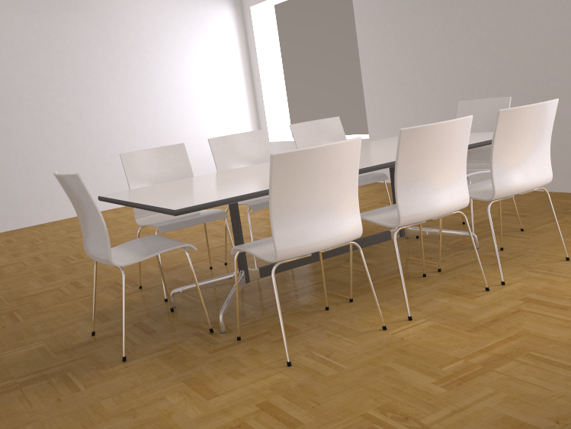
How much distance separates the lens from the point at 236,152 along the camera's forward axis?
495 centimetres

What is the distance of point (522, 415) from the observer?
228 cm

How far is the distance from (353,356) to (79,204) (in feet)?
4.96

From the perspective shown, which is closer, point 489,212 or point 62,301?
point 489,212

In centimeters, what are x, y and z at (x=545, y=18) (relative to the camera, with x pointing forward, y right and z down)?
(563, 216, -162)

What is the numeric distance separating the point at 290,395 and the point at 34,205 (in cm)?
664

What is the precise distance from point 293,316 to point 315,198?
2.93 ft

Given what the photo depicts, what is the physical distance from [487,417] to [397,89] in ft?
17.9

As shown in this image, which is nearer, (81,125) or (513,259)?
(513,259)

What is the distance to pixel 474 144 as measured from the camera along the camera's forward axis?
397 cm

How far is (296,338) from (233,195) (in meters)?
0.75

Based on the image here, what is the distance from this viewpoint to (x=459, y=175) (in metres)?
3.43

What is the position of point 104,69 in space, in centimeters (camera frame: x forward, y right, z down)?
(877, -237, -189)

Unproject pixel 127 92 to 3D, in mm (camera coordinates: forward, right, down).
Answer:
(8957, -2108, -1623)

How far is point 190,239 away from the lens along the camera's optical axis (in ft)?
20.1

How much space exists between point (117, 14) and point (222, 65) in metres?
1.63

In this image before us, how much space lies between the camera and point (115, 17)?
28.9 feet

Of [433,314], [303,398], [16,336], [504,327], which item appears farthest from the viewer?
[16,336]

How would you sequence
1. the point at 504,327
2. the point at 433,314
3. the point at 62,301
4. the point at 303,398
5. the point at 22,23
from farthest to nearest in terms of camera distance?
the point at 22,23, the point at 62,301, the point at 433,314, the point at 504,327, the point at 303,398

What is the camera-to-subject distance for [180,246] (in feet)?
11.2

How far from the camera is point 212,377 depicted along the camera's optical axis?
9.67ft

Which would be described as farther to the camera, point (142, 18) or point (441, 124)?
point (142, 18)

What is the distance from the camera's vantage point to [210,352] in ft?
10.7
